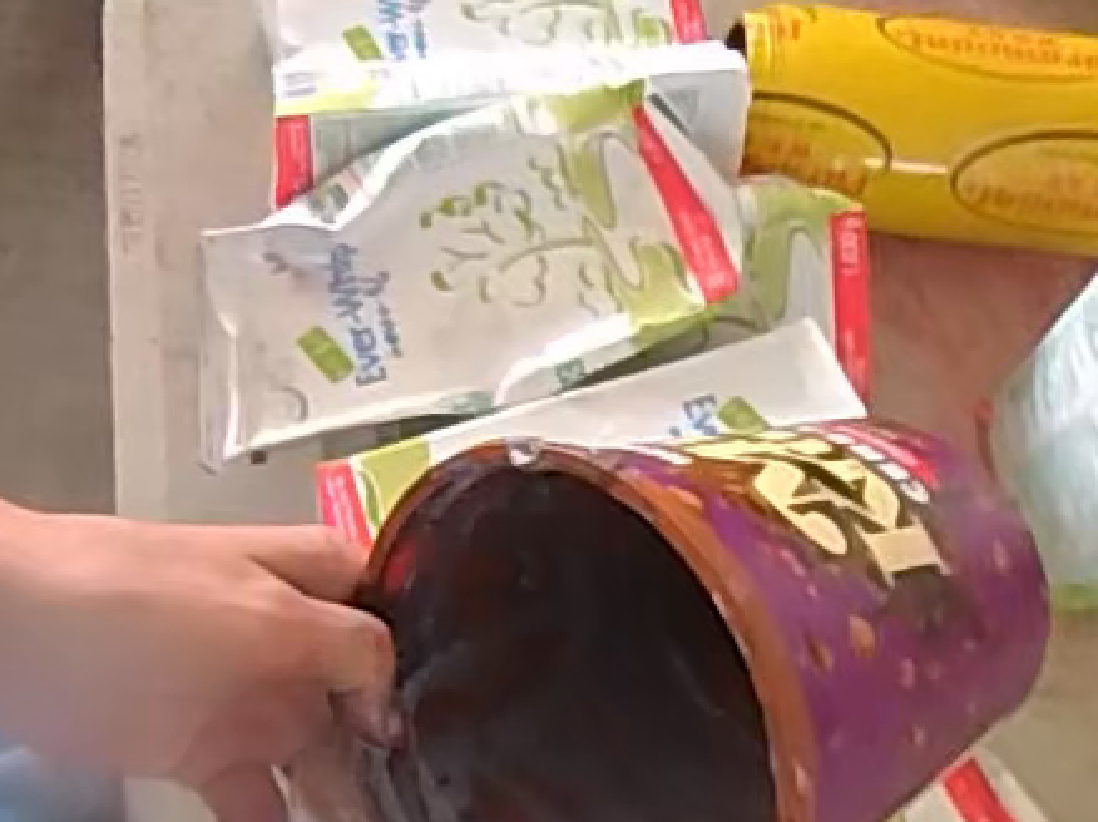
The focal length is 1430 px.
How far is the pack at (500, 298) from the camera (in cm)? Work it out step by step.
Opposite edges: (203, 341), (735, 190)
True span: about 21.6 cm
Span in pixels = sqrt((735 - 203)^2 + (341 - 190)^2) = 553 px
Depth = focal length * true span / span in pixels = 1430 * 21.6 / 553 = 55.9 cm
